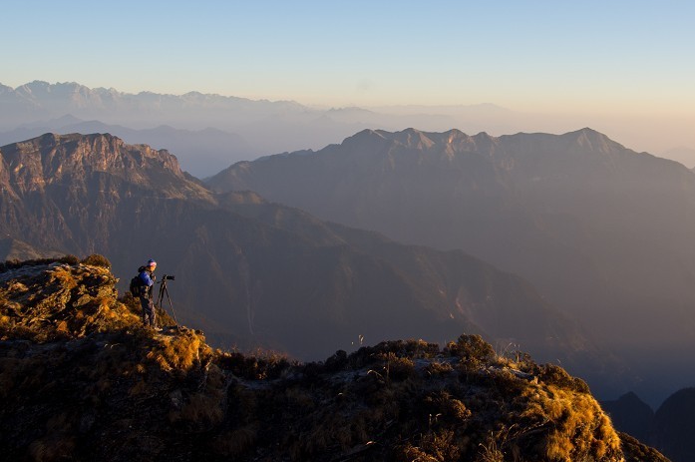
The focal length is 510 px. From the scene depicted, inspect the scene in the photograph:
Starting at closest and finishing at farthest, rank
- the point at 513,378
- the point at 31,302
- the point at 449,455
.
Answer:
the point at 449,455, the point at 513,378, the point at 31,302

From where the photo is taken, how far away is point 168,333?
20.5 metres

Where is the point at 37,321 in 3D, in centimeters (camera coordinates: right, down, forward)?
(-1251, 366, 2237)

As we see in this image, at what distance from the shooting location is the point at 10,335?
21.1m

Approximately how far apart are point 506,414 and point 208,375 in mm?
10055

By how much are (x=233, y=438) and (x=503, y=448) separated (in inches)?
314

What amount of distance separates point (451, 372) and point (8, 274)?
21172 mm

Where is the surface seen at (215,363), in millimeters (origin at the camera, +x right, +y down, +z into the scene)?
(-4846, 4975, 19996)

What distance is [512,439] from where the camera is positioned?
1418 centimetres

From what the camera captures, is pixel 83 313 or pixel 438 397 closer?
pixel 438 397

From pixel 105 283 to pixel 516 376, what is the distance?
19.1 meters

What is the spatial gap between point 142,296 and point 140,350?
433 cm

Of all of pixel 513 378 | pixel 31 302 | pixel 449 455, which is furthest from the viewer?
pixel 31 302

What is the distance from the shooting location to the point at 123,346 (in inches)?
735

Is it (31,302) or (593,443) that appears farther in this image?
(31,302)

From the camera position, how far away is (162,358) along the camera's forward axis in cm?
1807

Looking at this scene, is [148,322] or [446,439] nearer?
[446,439]

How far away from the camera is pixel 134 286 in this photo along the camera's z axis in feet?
72.9

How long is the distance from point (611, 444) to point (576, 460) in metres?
2.01

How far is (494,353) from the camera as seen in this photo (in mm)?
21285

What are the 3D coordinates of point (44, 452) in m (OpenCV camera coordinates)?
(-8.29, 6.10, 15.33)

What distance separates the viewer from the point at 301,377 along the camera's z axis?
64.8 ft

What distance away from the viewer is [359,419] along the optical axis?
15546 millimetres
